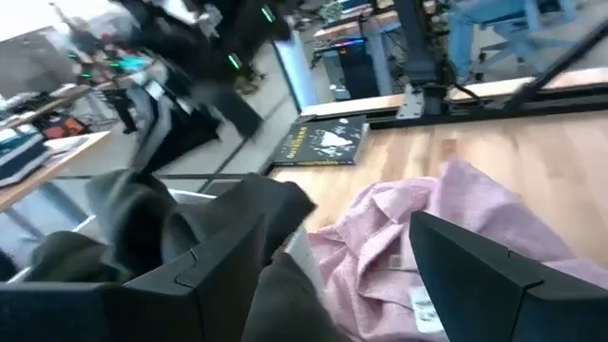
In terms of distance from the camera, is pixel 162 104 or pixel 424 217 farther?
pixel 162 104

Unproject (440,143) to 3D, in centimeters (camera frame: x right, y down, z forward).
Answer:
(28.0, -6.3, 64.0)

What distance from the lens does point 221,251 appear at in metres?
0.075

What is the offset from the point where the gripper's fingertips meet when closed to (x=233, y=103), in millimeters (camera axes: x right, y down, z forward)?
(-64, -72, 119)

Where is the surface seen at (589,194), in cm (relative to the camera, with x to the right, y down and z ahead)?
(40.4, 2.9, 43.4)

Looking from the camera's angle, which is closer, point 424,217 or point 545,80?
point 424,217

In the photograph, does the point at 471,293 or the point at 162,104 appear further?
the point at 162,104

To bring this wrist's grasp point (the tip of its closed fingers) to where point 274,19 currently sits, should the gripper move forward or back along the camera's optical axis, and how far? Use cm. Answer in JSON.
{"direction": "forward", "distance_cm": 18.3}

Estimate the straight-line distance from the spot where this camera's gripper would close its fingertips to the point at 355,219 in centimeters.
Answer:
37.2

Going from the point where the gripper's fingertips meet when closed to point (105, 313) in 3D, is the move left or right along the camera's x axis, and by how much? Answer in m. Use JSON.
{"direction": "left", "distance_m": 0.034}

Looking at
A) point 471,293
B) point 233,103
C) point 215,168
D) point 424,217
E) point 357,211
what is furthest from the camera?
point 215,168

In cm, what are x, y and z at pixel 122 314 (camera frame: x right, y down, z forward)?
(-2.3, 1.8, 3.9)

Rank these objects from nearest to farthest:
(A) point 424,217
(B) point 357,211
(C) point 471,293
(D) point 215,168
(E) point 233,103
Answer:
1. (C) point 471,293
2. (A) point 424,217
3. (E) point 233,103
4. (B) point 357,211
5. (D) point 215,168

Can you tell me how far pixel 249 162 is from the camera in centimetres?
280.3

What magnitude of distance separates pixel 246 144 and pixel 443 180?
9.389 ft

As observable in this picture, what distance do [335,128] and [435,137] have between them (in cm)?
24.2

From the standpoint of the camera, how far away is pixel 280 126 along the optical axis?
3.177 metres

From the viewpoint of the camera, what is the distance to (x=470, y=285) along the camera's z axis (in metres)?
0.072

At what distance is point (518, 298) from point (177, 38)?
0.868 feet

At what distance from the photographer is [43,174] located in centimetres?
149.0

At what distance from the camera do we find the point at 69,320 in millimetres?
36

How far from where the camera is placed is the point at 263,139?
3.090 metres

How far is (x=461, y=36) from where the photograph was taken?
6.811ft

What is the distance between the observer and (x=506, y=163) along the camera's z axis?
0.533 metres

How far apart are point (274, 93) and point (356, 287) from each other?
155.69 inches

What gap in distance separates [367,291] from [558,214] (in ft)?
0.978

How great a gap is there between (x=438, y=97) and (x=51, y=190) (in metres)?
2.104
